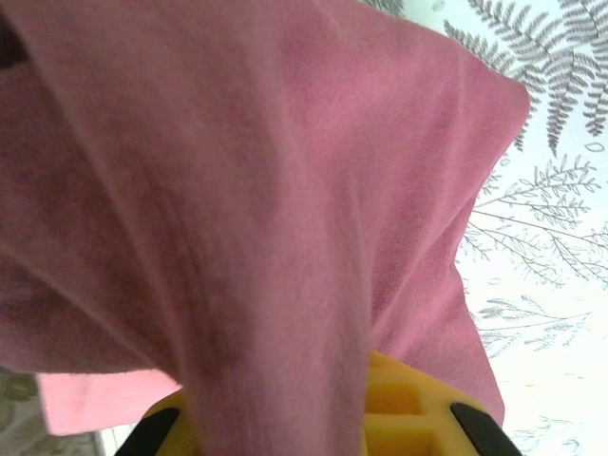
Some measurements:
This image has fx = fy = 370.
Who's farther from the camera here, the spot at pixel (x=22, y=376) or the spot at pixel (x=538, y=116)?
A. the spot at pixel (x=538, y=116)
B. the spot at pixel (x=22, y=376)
B
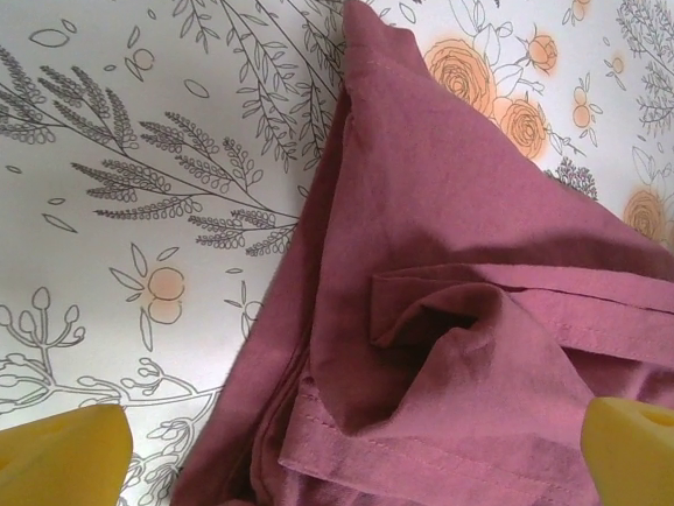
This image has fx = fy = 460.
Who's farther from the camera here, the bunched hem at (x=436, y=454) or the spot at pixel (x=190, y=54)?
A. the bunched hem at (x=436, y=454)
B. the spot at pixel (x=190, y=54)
A
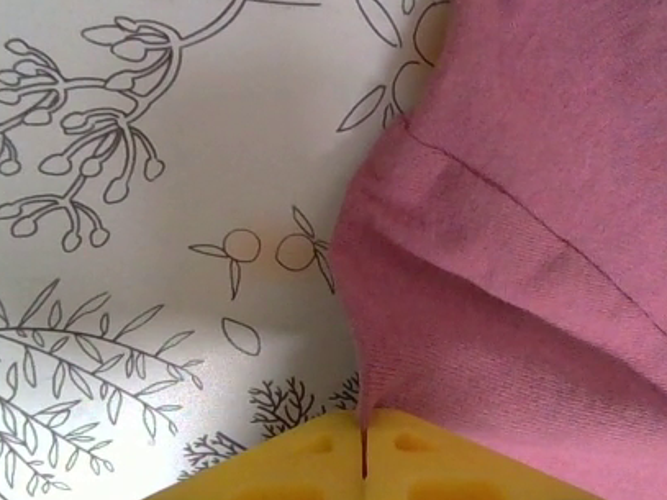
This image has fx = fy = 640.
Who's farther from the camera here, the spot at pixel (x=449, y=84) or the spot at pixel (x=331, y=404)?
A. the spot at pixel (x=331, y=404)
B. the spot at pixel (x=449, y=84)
A
